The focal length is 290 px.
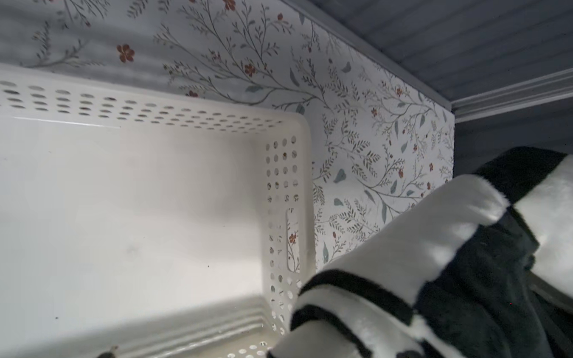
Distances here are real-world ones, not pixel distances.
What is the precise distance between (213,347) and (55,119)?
10.64 inches

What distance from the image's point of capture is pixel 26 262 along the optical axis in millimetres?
209

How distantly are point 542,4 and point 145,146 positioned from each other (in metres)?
0.580

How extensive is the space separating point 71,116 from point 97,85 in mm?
70

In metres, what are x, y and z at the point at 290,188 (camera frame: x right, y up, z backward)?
(0.002, -0.011, -0.321)

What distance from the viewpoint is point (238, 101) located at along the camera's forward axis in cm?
35.6

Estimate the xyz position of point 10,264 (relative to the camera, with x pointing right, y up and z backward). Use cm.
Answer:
(-22.4, -6.4, -20.3)

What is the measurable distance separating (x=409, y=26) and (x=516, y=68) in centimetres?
26.1

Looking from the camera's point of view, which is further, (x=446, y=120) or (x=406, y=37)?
(x=446, y=120)

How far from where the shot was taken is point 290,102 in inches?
16.06

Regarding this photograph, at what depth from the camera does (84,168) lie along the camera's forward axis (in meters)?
0.243

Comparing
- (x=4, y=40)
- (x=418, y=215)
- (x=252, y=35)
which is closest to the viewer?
(x=418, y=215)

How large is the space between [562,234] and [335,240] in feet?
0.885

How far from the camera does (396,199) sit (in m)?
0.556

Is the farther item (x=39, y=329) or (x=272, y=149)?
(x=272, y=149)

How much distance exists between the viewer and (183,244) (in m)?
0.295

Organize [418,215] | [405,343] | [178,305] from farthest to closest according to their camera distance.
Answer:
[178,305]
[418,215]
[405,343]

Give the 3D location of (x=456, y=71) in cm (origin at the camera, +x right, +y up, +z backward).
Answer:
(34.0, 20.1, -64.5)

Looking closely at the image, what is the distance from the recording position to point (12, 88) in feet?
0.569

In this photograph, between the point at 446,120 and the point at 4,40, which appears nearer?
the point at 4,40

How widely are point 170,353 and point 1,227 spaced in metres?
0.189

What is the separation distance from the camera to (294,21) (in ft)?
1.390

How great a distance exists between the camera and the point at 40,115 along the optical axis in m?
0.221
